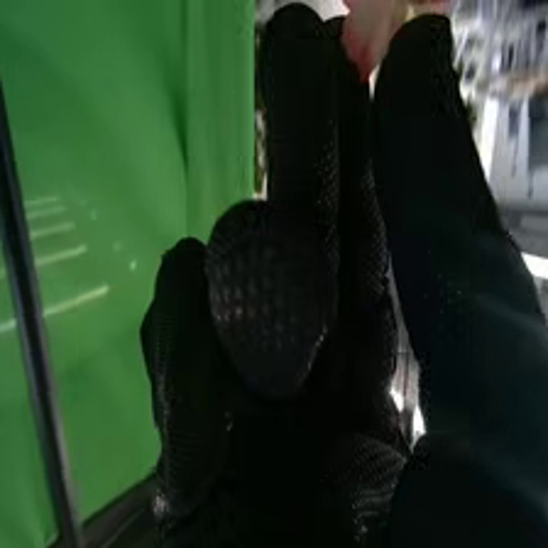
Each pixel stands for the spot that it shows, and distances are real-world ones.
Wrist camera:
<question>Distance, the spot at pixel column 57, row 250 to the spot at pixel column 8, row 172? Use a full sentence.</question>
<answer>As the crow flies, the spot at pixel column 57, row 250 to the spot at pixel column 8, row 172 is 30.3 inches.</answer>
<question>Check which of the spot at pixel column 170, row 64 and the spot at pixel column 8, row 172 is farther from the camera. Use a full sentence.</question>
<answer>Between the spot at pixel column 170, row 64 and the spot at pixel column 8, row 172, the object deeper in the scene is the spot at pixel column 170, row 64.</answer>
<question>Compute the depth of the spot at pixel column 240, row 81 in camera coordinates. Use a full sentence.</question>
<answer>From the viewpoint of this photo, the spot at pixel column 240, row 81 is 51.9 inches away.</answer>
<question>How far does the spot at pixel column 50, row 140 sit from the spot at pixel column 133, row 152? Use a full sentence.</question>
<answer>Between the spot at pixel column 133, row 152 and the spot at pixel column 50, row 140, the distance is 9.3 inches.</answer>
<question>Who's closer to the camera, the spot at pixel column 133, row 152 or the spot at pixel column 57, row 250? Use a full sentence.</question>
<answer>Checking the spot at pixel column 133, row 152 against the spot at pixel column 57, row 250, the one with less depth is the spot at pixel column 57, row 250.</answer>
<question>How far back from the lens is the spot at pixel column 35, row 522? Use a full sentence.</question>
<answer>The depth of the spot at pixel column 35, row 522 is 35.1 inches.</answer>
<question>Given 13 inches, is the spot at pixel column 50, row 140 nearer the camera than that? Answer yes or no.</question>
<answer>No.</answer>
